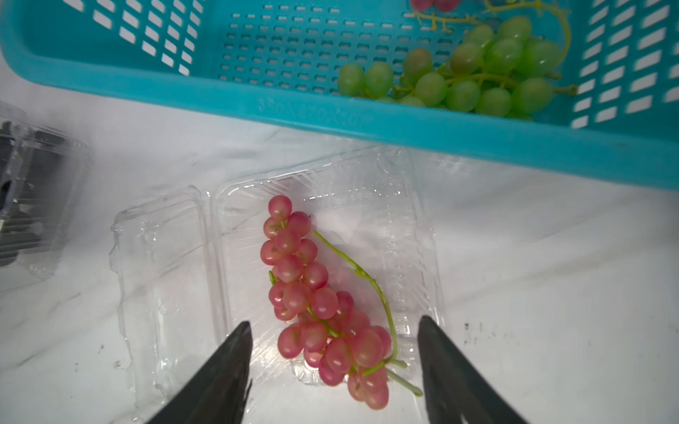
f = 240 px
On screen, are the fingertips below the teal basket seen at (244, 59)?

Yes

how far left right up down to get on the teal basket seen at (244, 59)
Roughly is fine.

Left by 82mm, then up by 101mm

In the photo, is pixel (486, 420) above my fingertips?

No

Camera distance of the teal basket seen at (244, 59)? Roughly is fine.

215mm

